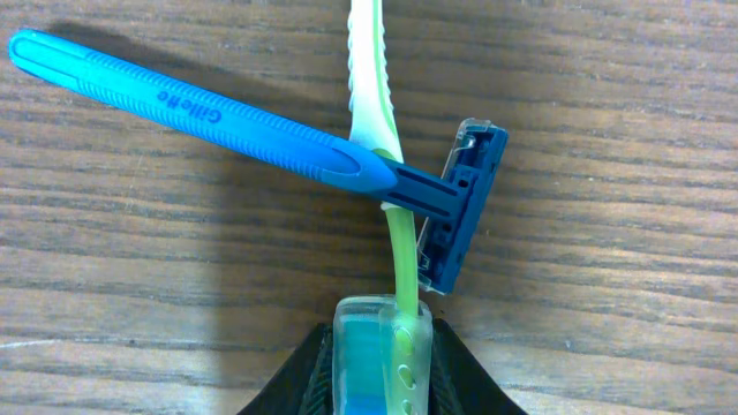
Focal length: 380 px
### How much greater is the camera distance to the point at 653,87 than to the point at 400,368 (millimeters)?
20 mm

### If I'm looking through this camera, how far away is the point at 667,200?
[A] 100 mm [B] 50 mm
[A]

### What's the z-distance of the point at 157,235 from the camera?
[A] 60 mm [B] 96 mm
[B]

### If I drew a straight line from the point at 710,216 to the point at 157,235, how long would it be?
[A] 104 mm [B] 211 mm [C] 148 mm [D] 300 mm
[C]

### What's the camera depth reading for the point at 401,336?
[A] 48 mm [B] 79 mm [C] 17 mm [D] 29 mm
[B]

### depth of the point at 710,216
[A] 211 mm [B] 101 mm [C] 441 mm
[B]

